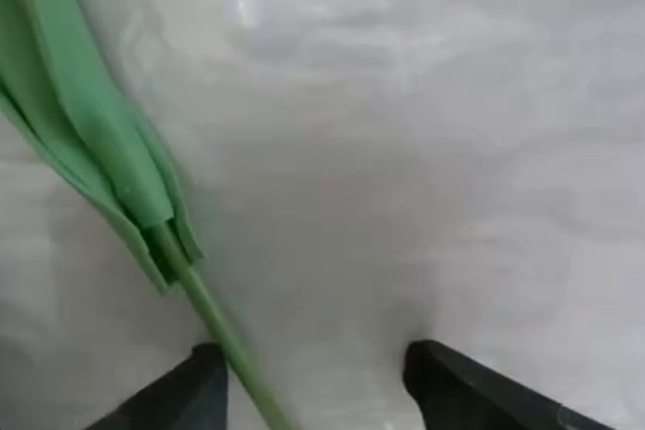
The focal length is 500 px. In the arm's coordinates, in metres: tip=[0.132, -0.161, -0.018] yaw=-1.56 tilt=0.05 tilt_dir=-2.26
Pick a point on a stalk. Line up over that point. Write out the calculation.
Stalk: pixel (251, 379)
Going straight down, the gripper lands at: (323, 368)
Gap right in the image ≈ -0.016 m
Gap up in the image ≈ -0.002 m
Image right, in the arm's axes = (cos(yaw), sin(yaw)) = (cos(-1.56), sin(-1.56)) = (0.011, -1.000)
Image up, in the arm's axes = (-sin(yaw), cos(yaw)) = (1.000, 0.011)
Move = gap right × image right + gap up × image up = -0.016 × (0.011, -1.000) + (-0.002) × (1.000, 0.011) = (-0.002, 0.016) m
Goal = tip + move = (0.132, -0.161) + (-0.002, 0.016) = (0.130, -0.145) m
Length of the move = √((-0.002)² + 0.016²) = 0.016 m
Lined up already (within 0.02 m)? 0.016 < 0.02, so yes
